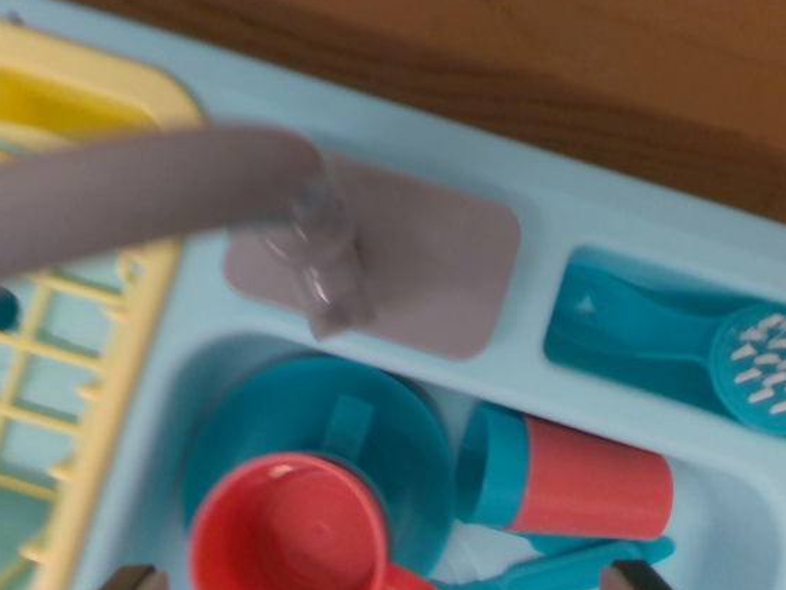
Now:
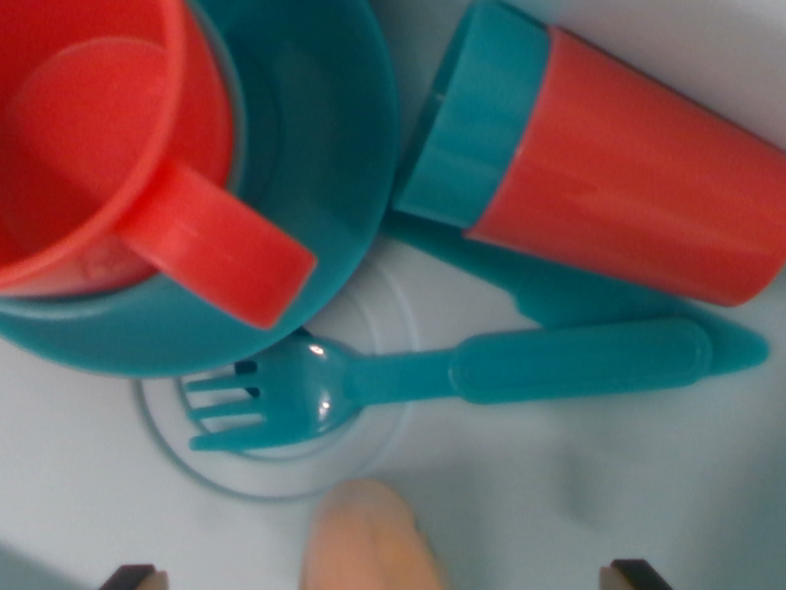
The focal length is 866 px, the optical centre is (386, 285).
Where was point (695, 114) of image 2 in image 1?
[610, 447]
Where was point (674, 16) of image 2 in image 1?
[590, 424]
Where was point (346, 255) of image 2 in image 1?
[438, 544]
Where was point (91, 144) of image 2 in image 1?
[309, 529]
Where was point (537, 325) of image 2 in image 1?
[544, 554]
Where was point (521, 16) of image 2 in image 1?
[512, 412]
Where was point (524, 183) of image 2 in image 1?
[530, 506]
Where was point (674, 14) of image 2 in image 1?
[589, 424]
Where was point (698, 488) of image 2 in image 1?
out of view
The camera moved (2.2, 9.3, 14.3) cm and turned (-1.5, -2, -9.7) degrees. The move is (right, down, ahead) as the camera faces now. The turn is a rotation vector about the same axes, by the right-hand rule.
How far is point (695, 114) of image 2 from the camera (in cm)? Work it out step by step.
In image 1: (610, 447)
Lens distortion: small
Without the rotation = (610, 447) rotated by (1.5, 2, 9.7) degrees = (612, 463)
Shift in y = 463 − 114 = 349 px
Pixels from centre = 463 − 285 = 178 px
Depth = (focal length × move down − pixels from centre × move ahead) / shift = (866 × 9.3 − 178 × 14.3) / 349 = (8053.8 − 2545.4) / 349 = 5508.4 / 349 = 15.8 cm
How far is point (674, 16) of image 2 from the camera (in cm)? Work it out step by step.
In image 1: (590, 424)
Lens distortion: small
Without the rotation = (590, 424) rotated by (1.5, 2, 9.7) degrees = (596, 437)
Shift in y = 437 − 16 = 421 px
Pixels from centre = 437 − 285 = 152 px
Depth = (focal length × move down − pixels from centre × move ahead) / shift = (866 × 9.3 − 152 × 14.3) / 421 = (8053.8 − 2173.6) / 421 = 5880.2 / 421 = 14.0 cm
